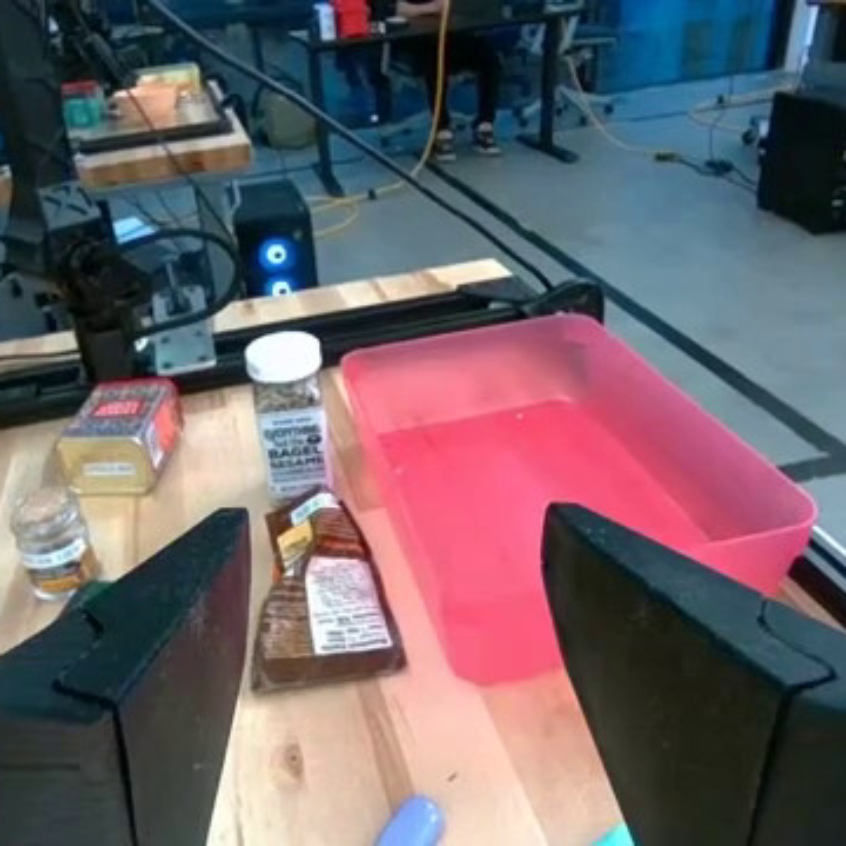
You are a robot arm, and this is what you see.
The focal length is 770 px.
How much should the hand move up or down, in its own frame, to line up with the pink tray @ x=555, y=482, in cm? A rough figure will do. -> Down 16 centimeters.
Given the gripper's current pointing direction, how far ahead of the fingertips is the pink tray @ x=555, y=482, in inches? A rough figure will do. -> About 15 inches.
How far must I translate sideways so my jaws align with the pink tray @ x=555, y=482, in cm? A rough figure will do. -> Right 13 centimeters.
